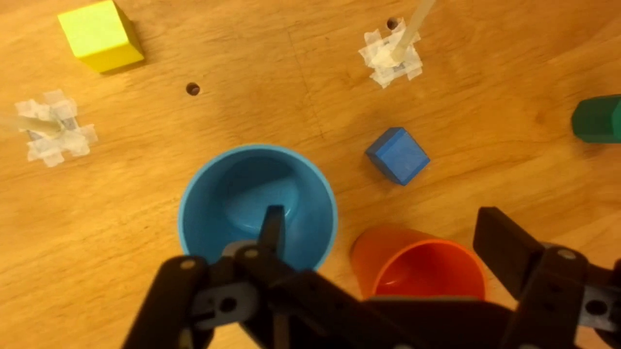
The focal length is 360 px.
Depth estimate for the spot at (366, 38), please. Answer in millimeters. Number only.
273

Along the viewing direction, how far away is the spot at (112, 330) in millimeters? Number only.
274

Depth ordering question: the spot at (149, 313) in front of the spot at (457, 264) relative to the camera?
Yep

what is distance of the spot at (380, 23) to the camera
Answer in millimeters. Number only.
274

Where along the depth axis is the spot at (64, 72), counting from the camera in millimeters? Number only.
247

